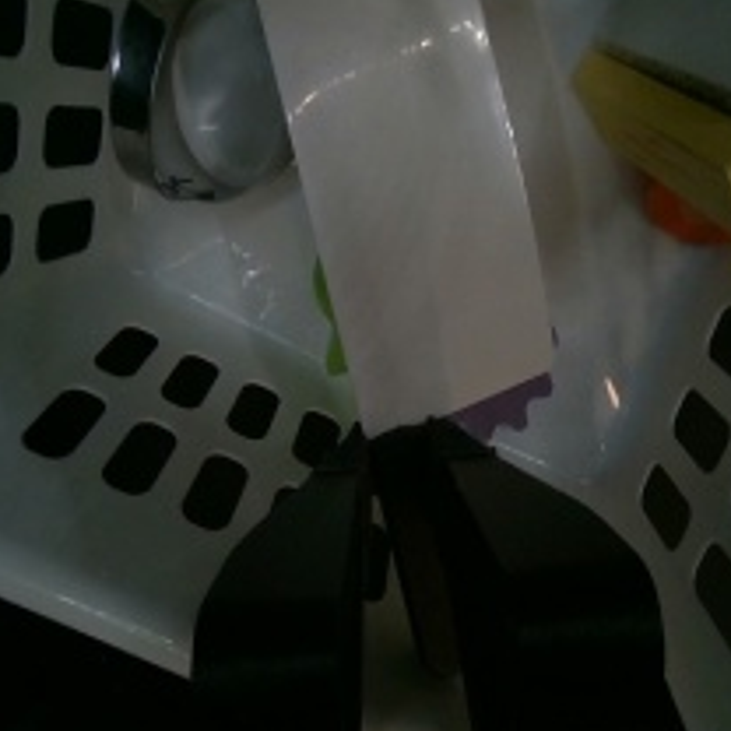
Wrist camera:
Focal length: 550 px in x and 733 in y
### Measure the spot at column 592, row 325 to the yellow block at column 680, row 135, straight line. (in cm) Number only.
8.9

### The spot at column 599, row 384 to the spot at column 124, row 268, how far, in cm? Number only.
20.1

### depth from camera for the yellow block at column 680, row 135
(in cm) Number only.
14.2

